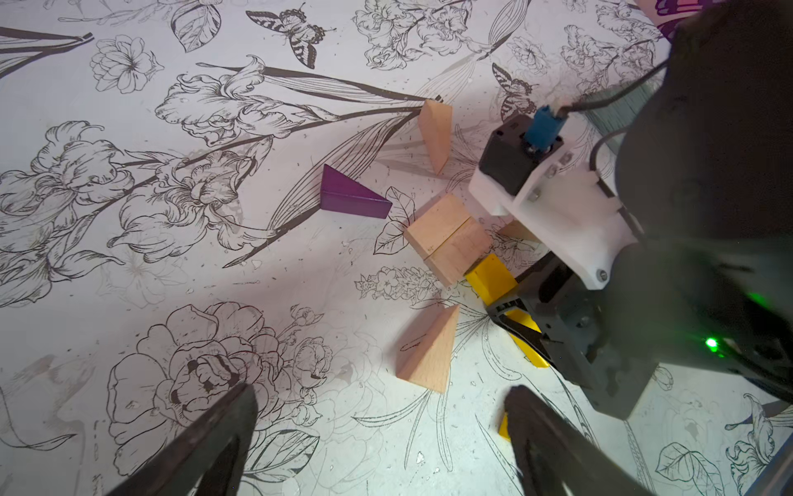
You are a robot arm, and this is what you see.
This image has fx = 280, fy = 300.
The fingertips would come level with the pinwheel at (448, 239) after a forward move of 155 millimetres.
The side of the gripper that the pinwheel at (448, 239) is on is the right.
